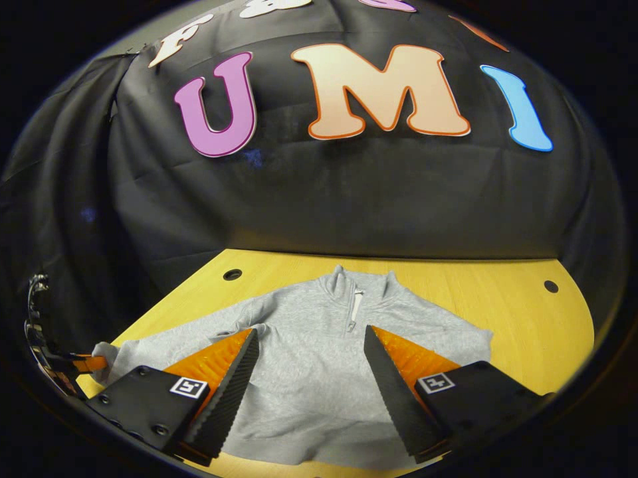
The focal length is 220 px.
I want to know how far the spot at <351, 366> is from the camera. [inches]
9.3 in
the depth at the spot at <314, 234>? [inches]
21.8 in
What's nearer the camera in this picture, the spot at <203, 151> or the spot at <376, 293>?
the spot at <376, 293>
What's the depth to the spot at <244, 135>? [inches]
17.2 in
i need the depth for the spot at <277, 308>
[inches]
15.9 in
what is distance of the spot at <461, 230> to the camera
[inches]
17.0 in
